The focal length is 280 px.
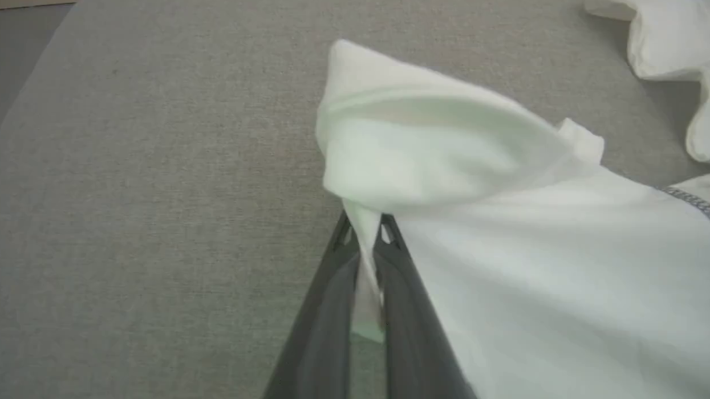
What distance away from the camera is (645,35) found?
0.582 ft

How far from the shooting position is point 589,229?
140mm

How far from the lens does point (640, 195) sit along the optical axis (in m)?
0.144

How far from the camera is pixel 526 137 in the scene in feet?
0.432

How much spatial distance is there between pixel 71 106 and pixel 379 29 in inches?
9.14

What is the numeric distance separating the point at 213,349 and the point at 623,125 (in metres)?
0.260

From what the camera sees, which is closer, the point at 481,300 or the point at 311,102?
the point at 481,300

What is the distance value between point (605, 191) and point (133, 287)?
0.856 ft

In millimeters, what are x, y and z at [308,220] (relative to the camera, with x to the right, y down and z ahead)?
(-25, 11, 150)

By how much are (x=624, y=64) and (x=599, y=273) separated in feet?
0.481

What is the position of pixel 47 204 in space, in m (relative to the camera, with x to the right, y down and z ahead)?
(-0.197, 0.004, 0.169)

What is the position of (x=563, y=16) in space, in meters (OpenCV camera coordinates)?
(0.153, -0.134, 0.190)

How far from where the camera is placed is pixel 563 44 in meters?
0.180

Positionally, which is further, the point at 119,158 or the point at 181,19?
the point at 181,19

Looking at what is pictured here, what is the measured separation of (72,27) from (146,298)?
26.2cm

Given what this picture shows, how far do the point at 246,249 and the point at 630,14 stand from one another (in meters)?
0.305

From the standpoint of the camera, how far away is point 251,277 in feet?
0.474

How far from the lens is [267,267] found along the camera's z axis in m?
0.145

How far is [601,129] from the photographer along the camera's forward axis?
158 mm

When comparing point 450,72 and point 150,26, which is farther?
point 150,26

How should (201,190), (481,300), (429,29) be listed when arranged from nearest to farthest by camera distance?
(481,300) < (201,190) < (429,29)

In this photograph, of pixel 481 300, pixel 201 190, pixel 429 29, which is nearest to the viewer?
pixel 481 300

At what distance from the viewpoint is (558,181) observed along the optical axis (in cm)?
14.9
